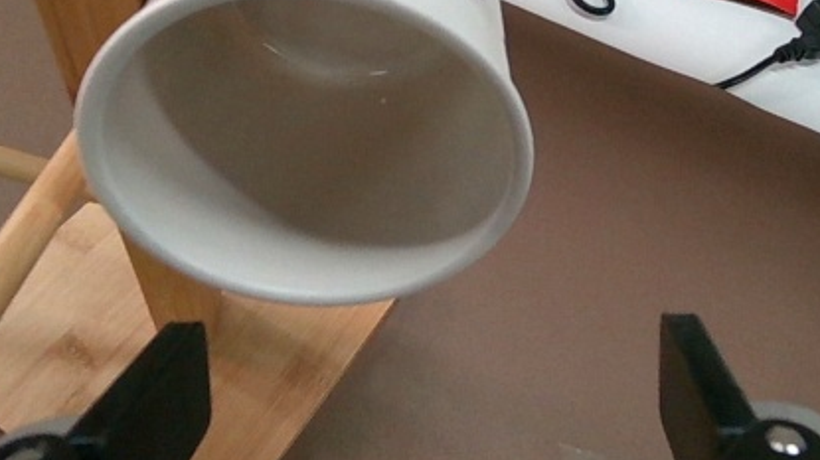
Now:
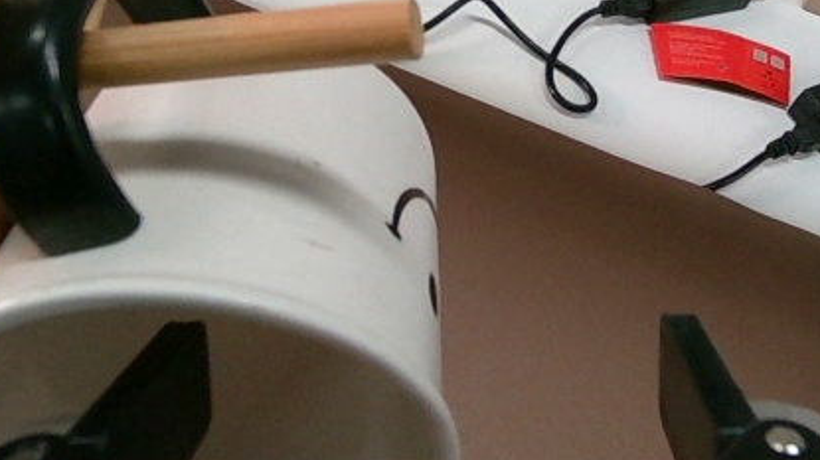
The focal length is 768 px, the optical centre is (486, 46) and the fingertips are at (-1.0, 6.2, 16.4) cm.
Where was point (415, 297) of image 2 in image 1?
[495, 34]
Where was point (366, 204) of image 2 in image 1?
out of view
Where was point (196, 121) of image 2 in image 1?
out of view
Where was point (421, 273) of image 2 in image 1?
[497, 27]
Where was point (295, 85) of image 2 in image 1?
out of view
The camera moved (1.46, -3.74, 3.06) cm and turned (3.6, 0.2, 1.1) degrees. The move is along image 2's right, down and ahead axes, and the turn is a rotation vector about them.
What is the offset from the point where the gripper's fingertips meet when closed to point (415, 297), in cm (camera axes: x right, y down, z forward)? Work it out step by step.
Same point in image 1: (495, 34)
Lens distortion: small
With the camera's turn undone = (495, 34) rotated by (-3.6, -0.2, -1.1) degrees = (493, 82)
Disparity in y = 82 − 297 = -215 px
Pixels from centre = 82 − 46 = 36 px
Depth = (focal length × move down − pixels from centre × move ahead) / disparity = (768 × (-3.74) − 36 × 3.06) / (-215) = (-2872.32 − 110.16) / (-215) = -2982.48 / (-215) = 13.9 cm
Right of the camera = (x − centre x) × depth / focal length = (415 − 486) × 13.9 / 768 = -1.3 cm
Down from the camera = (y − centre y) × depth / focal length = (297 − 46) × 13.9 / 768 = 4.5 cm
From the fingertips = (right, down, depth) − fingertips = (-1.3, 4.5, 13.9) − (-1.0, 6.2, 16.4) = (-0.3, -1.7, -2.5) cm
Would closing now pinch that exact spot? no
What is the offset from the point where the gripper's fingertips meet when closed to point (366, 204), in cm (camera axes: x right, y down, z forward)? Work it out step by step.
Same point in image 1: out of view, so can't triangulate
Estimated depth ≈ 14.6 cm
Right of the camera = (x − centre x) × depth / focal length = (366 − 486) × 14.6 / 768 = -2.3 cm
Down from the camera = (y − centre y) × depth / focal length = (204 − 46) × 14.6 / 768 = 3.0 cm
From the fingertips = (right, down, depth) − fingertips = (-2.3, 3.0, 14.6) − (-1.0, 6.2, 16.4) = (-1.3, -3.2, -1.8) cm
Would closing now pinch that exact spot? no
